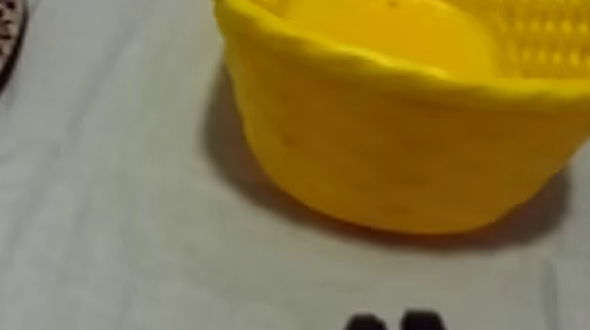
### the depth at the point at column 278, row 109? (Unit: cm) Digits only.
28.3

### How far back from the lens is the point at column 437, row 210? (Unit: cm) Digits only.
30.6

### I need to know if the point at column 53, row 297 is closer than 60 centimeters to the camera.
yes

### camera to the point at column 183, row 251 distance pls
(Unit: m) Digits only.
0.308

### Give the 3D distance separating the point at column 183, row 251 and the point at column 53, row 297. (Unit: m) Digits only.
0.058

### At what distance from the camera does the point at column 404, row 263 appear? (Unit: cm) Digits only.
32.1

